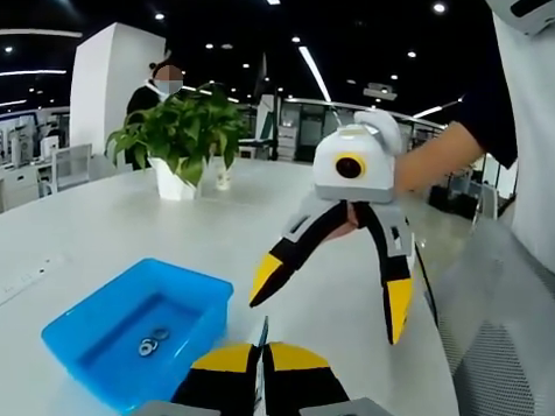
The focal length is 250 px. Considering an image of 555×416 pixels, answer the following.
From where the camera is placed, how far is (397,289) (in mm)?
160

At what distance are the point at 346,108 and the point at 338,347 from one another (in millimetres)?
6065

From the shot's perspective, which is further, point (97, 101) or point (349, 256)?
point (97, 101)

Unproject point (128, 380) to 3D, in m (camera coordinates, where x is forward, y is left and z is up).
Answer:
(0.145, 0.128, -0.148)

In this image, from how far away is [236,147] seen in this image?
676mm

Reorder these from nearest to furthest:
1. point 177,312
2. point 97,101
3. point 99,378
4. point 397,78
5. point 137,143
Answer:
point 99,378 → point 177,312 → point 137,143 → point 97,101 → point 397,78

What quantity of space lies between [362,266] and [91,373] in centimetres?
41.9

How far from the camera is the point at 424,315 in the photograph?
0.277 m

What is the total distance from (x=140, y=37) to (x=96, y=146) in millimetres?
1633

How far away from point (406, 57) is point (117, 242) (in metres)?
4.519

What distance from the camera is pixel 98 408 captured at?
4.21 inches

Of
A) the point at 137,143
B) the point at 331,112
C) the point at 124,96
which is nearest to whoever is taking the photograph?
the point at 137,143

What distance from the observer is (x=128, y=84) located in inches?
97.71

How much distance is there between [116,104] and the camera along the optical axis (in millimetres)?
2378

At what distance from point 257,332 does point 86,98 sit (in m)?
3.570

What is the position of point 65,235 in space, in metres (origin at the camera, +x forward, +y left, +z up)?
(0.376, 0.447, -0.047)

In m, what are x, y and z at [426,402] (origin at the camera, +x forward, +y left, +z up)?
(0.145, -0.149, -0.178)

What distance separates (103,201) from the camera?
0.624m

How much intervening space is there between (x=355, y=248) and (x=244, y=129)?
1.436ft

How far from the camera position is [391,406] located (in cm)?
14.9

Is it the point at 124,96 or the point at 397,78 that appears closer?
the point at 124,96

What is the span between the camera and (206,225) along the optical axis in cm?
51.1

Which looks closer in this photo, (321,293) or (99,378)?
(99,378)
